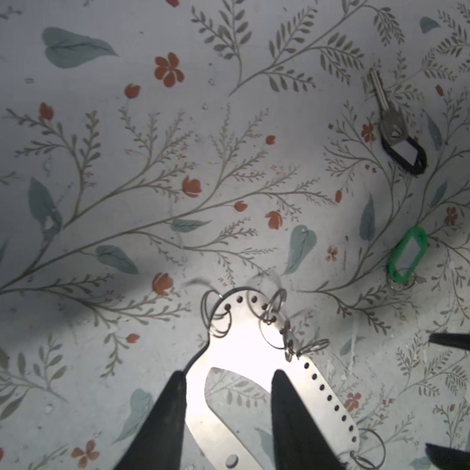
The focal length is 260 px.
Operator: With the picture turned half a revolution, where would the small silver key @ (392,124) lie relative to the gripper, left or right?
Robot: left
Operator: If this photo were rotated 360 degrees, which side would the small silver key @ (392,124) be on, left or right?
Robot: right
